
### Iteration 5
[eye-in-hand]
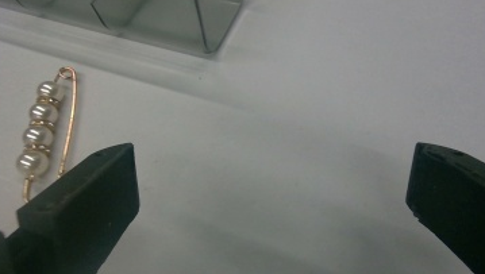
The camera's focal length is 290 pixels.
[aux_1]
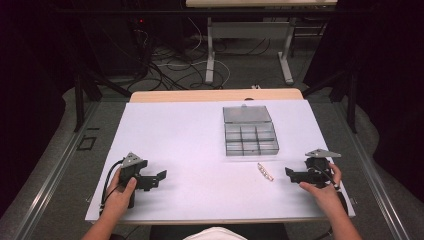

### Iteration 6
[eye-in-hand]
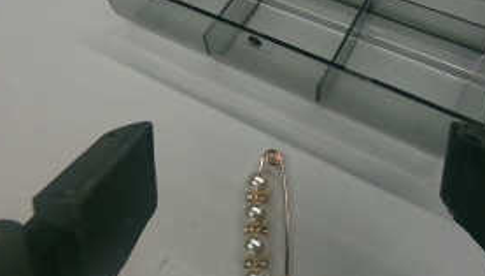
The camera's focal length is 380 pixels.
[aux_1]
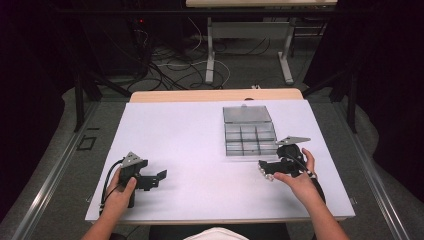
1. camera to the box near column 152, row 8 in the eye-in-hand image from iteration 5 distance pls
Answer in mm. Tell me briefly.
It's 133 mm away.

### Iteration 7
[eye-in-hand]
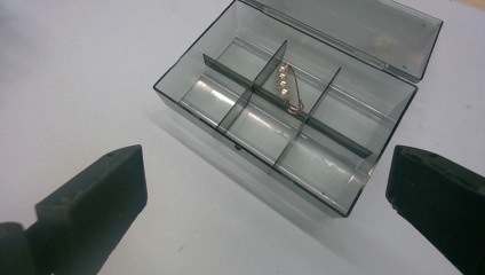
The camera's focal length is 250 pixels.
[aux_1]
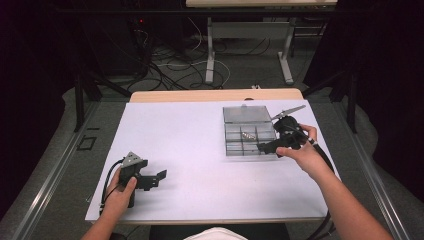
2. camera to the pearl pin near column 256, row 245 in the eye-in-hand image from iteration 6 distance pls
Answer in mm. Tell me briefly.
Approximately 154 mm.
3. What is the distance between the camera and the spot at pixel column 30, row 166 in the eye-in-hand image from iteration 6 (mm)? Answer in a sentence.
The camera is 187 mm from the spot at pixel column 30, row 166 in the eye-in-hand image from iteration 6.
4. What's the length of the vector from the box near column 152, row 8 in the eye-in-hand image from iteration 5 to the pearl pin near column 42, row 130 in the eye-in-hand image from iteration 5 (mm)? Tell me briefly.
That's roughly 76 mm.
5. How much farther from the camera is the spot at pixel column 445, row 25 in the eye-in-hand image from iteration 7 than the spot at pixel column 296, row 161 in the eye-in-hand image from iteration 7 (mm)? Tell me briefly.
Estimated 40 mm.
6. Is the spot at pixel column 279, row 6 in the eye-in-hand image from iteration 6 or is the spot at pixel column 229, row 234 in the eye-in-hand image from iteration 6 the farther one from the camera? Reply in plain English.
The spot at pixel column 279, row 6 in the eye-in-hand image from iteration 6.
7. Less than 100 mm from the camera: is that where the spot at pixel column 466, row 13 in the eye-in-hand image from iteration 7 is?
No.
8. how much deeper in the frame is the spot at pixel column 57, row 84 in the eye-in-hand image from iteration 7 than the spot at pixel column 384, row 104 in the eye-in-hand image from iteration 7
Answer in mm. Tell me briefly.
Around 41 mm, I think.
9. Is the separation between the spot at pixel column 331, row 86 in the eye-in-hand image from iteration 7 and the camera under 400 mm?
Yes.
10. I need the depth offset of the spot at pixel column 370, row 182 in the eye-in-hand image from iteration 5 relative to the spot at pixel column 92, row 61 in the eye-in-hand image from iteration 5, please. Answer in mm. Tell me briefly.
That's about -41 mm.
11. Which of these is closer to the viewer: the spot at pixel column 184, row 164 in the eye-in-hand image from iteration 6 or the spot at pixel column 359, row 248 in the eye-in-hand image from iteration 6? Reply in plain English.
the spot at pixel column 359, row 248 in the eye-in-hand image from iteration 6
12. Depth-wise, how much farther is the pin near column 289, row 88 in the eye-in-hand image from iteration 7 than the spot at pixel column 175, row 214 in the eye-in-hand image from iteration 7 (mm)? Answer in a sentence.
The pin near column 289, row 88 in the eye-in-hand image from iteration 7 sits 34 mm further back.
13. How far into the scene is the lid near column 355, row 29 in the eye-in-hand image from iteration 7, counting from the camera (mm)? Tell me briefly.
That's 269 mm.
